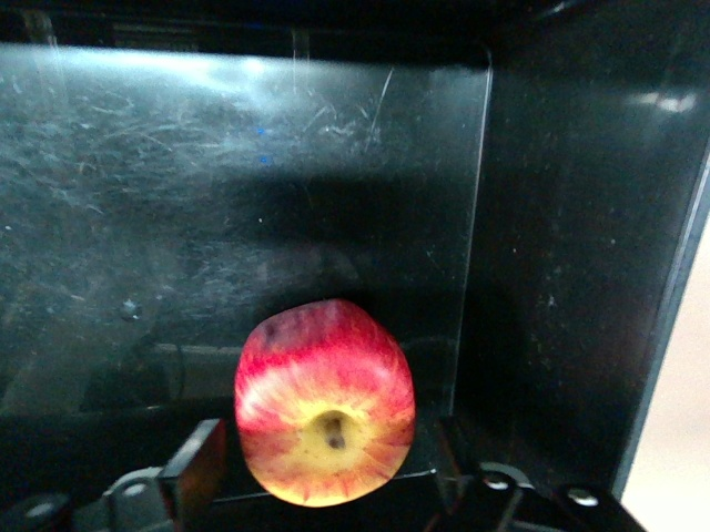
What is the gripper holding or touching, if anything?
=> Nothing clearly; an apple is between its open fingers.
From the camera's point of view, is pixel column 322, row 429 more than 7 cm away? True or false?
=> True.
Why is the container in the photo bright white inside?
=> It isn't white; it's black.
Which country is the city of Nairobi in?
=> Nairobi is in Kenya.
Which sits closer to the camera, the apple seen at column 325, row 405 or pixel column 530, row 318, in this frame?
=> apple seen at column 325, row 405
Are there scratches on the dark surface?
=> Yes, the dark surface has visible scratches on it.
